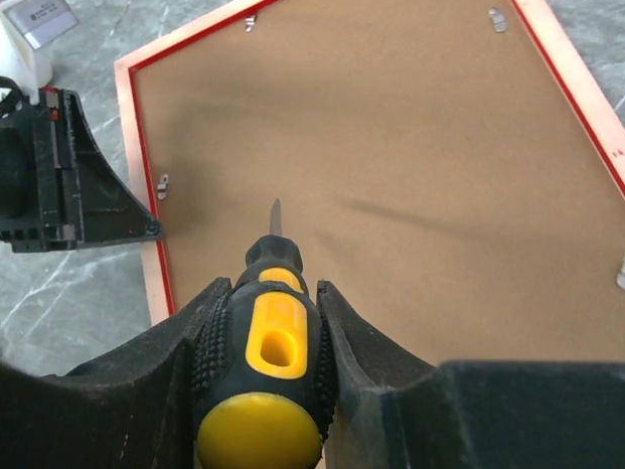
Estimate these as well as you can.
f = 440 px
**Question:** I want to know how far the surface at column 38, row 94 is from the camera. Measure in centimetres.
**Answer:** about 24.8 centimetres

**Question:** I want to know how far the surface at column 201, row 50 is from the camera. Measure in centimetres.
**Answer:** about 38.4 centimetres

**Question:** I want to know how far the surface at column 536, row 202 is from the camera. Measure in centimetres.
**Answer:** about 27.9 centimetres

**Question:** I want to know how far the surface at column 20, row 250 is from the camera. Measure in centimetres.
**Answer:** about 27.4 centimetres

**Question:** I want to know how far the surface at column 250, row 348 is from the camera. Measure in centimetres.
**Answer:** about 9.2 centimetres

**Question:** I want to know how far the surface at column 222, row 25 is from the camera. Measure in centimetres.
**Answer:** about 38.4 centimetres

